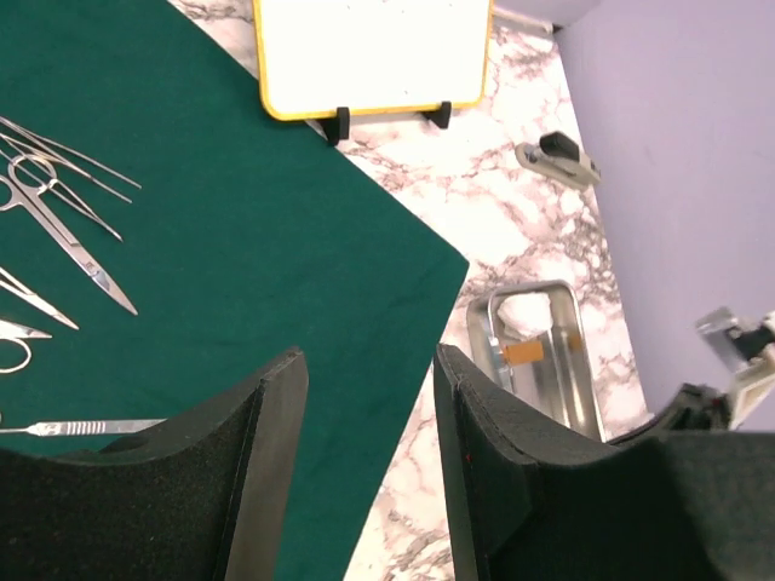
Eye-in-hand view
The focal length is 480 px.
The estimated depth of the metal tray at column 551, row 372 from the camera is 61.9 cm.
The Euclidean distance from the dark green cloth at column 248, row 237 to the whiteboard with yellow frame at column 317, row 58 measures 17.8 cm.
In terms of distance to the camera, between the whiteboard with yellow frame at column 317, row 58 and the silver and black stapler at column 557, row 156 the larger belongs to the silver and black stapler.
